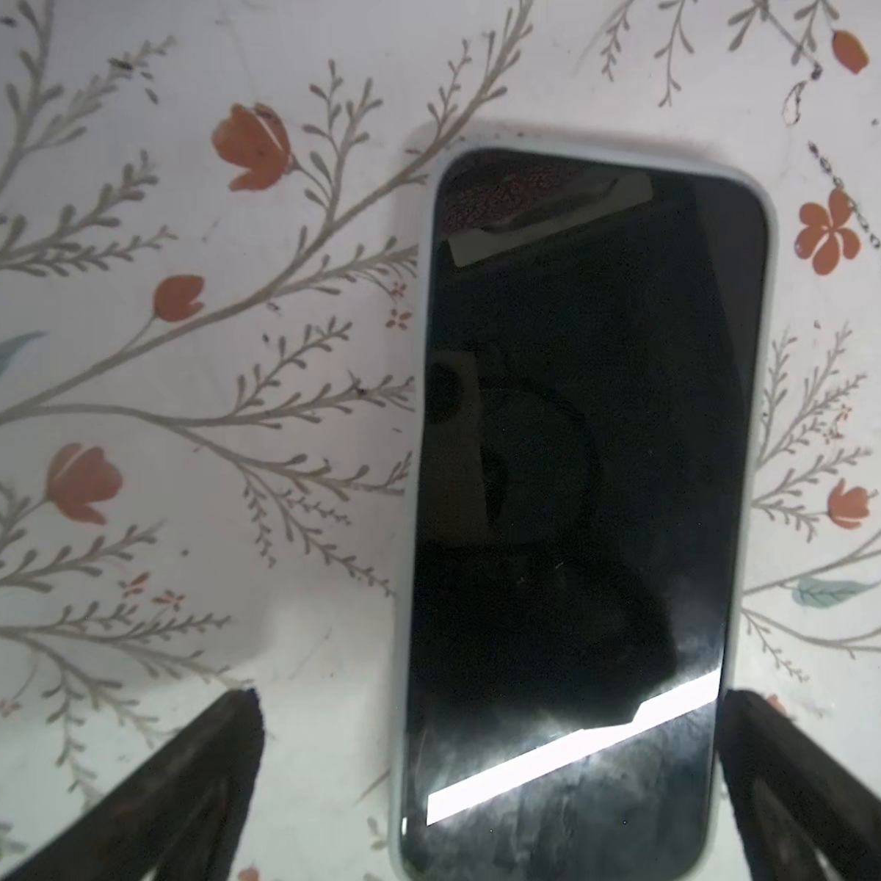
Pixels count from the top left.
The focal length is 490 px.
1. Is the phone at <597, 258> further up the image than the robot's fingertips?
yes
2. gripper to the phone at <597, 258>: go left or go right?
right
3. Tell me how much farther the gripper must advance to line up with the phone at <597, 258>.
~4.2 cm
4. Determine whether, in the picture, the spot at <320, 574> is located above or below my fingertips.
above
